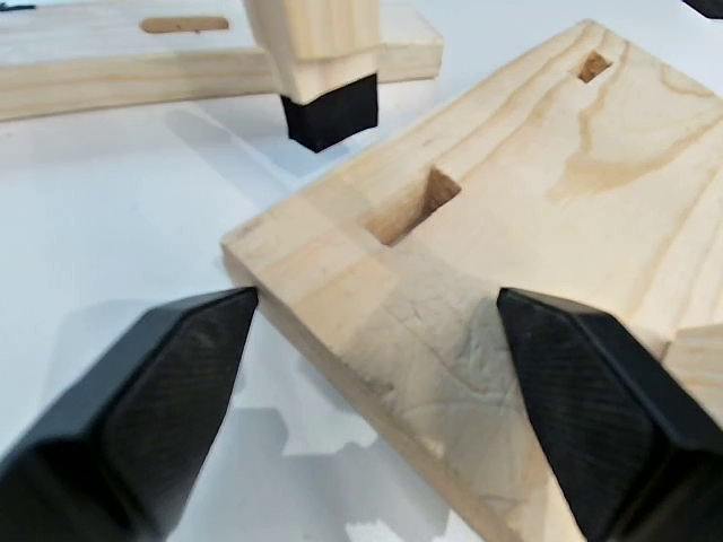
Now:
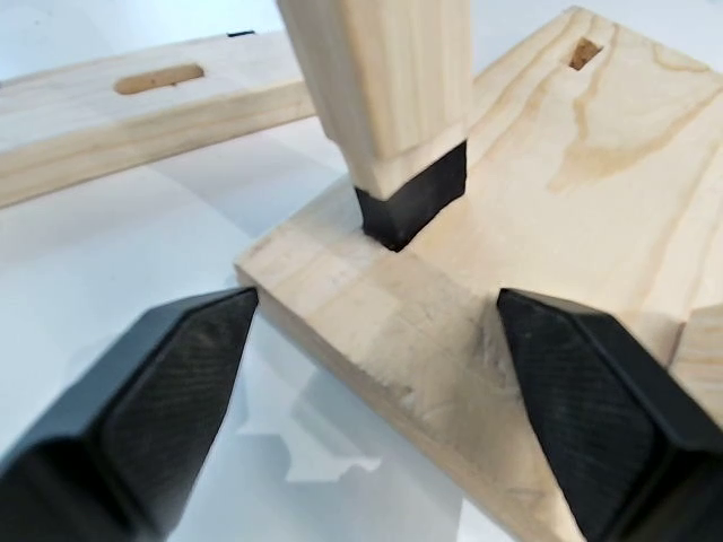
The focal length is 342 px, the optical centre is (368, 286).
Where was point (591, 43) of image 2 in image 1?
[601, 57]
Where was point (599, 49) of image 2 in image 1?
[608, 64]
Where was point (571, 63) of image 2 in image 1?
[579, 75]
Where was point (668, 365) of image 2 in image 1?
hidden
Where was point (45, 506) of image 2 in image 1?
on the gripper
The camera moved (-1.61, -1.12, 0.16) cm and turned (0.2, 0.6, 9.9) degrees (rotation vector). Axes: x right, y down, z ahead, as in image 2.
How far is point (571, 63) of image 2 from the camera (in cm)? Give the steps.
Same point in image 1: (579, 75)
Lens distortion: small
With the camera's turn undone = (579, 75) rotated by (-0.2, -0.6, -9.9) degrees = (535, 45)
Shift in x = 535 - 571 = -36 px
Pixels from centre = 535 - 368 = 167 px
Depth = (focal length * move right - pixels from centre * move ahead) / shift = (342 * (-1.61) - 167 * 0.16) / (-36) = (-550.62 - 26.72) / (-36) = -577.34 / (-36) = 16.0 cm
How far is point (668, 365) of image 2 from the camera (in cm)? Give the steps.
Same point in image 1: hidden, so can't triangulate
Depth by eye ~ 9.3 cm
